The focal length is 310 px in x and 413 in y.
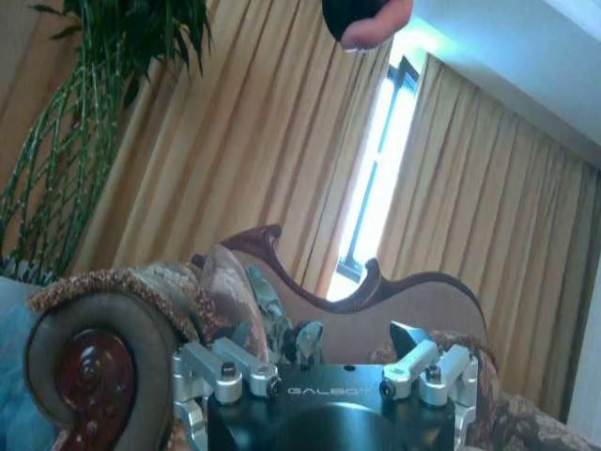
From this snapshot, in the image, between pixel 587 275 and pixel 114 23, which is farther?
pixel 587 275

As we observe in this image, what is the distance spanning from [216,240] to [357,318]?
95.1 centimetres

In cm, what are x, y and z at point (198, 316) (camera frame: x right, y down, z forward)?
(-26.4, 16.3, 75.4)

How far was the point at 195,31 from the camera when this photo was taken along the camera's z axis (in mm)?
1540

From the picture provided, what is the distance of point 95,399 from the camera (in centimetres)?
61.9

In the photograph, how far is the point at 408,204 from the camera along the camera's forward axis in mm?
2375

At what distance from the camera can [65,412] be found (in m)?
0.607

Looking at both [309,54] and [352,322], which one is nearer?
[352,322]

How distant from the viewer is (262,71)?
2.172m

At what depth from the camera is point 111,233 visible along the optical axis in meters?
1.771

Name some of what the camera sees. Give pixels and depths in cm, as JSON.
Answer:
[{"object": "curtains", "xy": [235, 169], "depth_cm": 206.3}]

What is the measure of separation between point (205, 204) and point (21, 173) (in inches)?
35.05

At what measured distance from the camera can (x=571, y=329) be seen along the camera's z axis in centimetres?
271.6

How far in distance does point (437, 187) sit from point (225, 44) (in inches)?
70.37

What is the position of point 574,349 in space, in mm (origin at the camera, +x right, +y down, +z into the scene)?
(2409, 820, 2724)

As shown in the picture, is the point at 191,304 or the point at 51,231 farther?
the point at 51,231

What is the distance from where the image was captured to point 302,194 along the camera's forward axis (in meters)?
2.156

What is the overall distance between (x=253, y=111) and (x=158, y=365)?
1.697 metres
